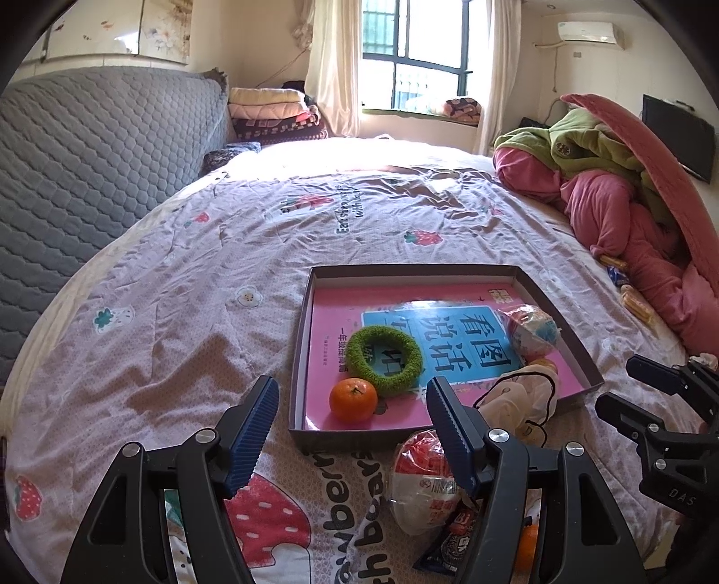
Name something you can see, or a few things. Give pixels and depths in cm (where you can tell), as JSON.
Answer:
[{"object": "grey padded headboard", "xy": [90, 148]}, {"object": "wrapped red-and-white packet", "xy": [422, 480], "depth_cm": 13.6}, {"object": "dark snack packet", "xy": [454, 546]}, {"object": "green fuzzy ring", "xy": [384, 360]}, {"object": "wrapped blue-and-white ball", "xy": [532, 330], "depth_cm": 23.4}, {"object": "shallow dark box", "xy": [299, 359], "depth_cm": 24.6}]

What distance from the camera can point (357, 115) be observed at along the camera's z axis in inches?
83.76

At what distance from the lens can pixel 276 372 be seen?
0.249m

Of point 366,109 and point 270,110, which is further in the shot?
point 366,109

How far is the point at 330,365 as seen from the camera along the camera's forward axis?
264mm

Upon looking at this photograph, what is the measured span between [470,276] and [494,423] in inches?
10.36

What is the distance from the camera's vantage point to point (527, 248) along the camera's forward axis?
1.549 feet

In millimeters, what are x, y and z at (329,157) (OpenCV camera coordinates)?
(-100, -579, 953)

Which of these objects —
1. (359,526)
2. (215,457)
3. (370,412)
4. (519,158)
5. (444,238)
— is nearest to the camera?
(215,457)

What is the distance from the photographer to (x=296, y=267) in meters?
0.392

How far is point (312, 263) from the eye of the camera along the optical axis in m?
0.407

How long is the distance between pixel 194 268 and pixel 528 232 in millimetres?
672

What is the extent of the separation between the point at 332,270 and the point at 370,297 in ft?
0.198

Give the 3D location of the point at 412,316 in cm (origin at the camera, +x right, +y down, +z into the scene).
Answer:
(6.6, 1.0, 31.7)

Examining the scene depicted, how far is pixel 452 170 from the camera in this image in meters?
0.854

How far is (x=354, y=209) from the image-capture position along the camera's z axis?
553 millimetres

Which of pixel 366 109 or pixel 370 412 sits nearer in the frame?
pixel 370 412

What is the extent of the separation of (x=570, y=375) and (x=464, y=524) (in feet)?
0.668
